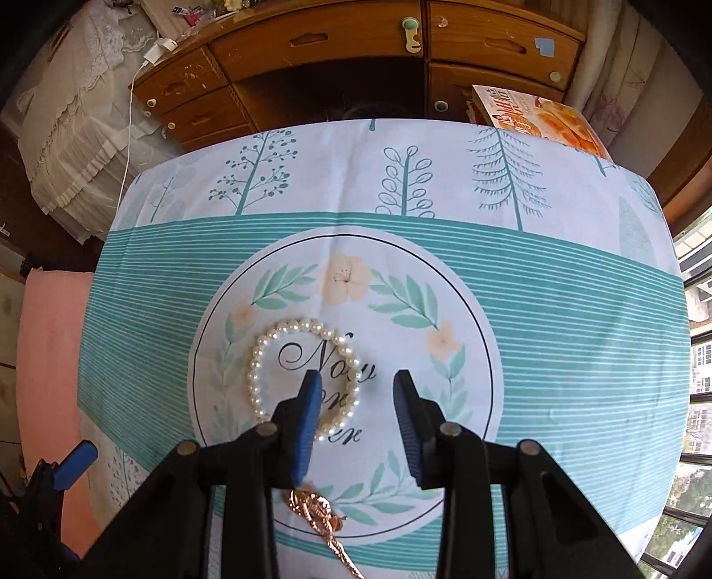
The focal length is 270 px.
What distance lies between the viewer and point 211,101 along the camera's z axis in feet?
1.725

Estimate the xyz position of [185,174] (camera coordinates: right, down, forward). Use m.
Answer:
(-0.187, -0.144, 0.227)

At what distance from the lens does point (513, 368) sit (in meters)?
0.135

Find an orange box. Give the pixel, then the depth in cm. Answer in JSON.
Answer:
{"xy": [548, 120], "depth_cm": 28.7}

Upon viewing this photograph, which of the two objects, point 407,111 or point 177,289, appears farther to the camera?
point 407,111

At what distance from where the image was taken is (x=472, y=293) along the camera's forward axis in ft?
0.490

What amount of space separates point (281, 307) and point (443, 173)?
0.482ft

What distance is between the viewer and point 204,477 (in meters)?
0.061

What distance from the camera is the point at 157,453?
6.09 inches

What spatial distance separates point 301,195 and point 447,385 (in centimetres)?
16.2

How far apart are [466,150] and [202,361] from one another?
0.831ft

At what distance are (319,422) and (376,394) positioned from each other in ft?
0.122

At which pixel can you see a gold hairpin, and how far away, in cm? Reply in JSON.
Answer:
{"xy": [318, 512], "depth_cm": 12.5}

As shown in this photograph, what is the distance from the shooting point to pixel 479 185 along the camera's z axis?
0.166 m

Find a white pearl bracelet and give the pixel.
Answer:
(267, 352)

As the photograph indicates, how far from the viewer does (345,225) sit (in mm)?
174

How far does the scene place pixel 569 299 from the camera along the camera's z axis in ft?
0.449

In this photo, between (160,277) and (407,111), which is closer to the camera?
(160,277)

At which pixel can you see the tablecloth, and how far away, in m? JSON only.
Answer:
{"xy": [556, 303], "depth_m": 0.138}

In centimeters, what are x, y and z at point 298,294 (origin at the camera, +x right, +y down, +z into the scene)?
(-3.7, -0.8, 16.7)

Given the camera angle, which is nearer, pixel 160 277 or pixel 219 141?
pixel 160 277
